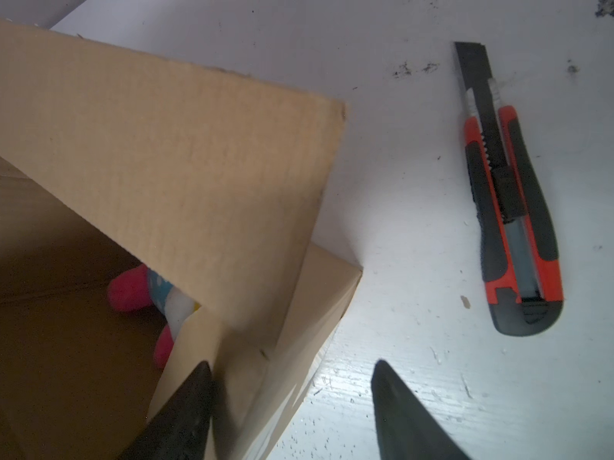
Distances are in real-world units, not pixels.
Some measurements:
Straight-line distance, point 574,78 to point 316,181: 8.7 inches.
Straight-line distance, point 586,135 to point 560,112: 0.8 inches.
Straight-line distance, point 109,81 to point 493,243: 8.8 inches.
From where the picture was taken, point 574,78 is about 6.8 inches away.
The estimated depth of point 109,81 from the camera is 3.4 inches.
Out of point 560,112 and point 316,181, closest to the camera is point 316,181.
